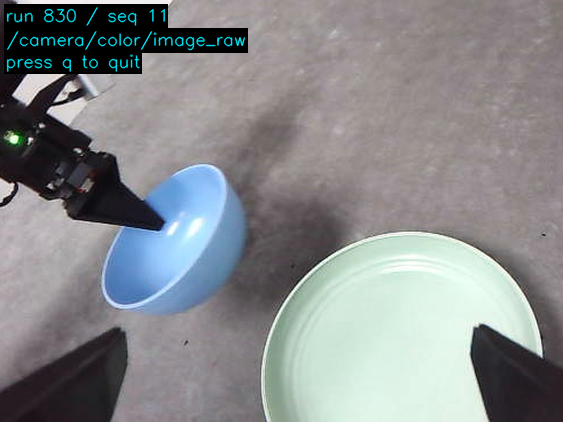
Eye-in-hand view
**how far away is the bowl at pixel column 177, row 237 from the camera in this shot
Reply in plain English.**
Looks like 491 millimetres.

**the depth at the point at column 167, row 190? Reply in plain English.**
The depth is 485 millimetres.

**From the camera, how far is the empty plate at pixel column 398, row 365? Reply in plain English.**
Somewhere near 368 millimetres.

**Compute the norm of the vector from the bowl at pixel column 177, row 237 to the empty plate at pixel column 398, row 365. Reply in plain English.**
Approximately 236 millimetres.

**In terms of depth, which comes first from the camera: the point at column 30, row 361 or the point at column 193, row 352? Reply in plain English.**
The point at column 193, row 352 is in front.

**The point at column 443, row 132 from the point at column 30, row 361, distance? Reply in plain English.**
About 488 millimetres.

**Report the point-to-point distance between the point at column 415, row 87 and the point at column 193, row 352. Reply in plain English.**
roughly 345 millimetres

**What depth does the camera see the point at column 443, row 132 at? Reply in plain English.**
It's roughly 485 millimetres from the lens.

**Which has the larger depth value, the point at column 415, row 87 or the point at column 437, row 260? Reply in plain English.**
Looks like the point at column 415, row 87.

